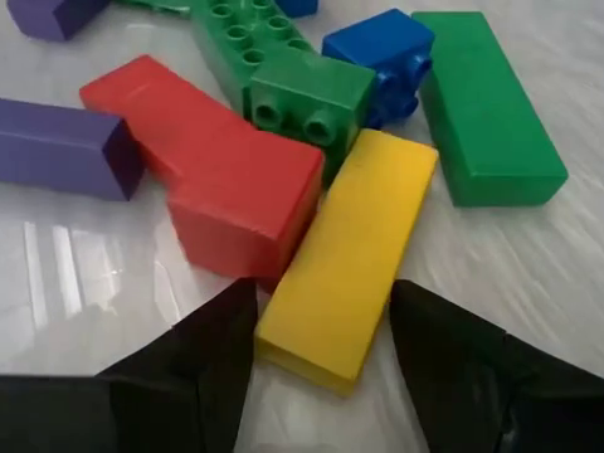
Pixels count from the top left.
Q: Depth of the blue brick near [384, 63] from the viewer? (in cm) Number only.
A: 12.5
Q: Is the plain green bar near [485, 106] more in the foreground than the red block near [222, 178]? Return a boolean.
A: False
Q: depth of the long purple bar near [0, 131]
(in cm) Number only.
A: 11.1
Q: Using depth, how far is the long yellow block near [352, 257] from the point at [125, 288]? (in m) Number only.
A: 0.063
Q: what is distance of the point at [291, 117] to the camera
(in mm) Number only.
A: 120
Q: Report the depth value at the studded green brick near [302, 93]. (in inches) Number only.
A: 4.4
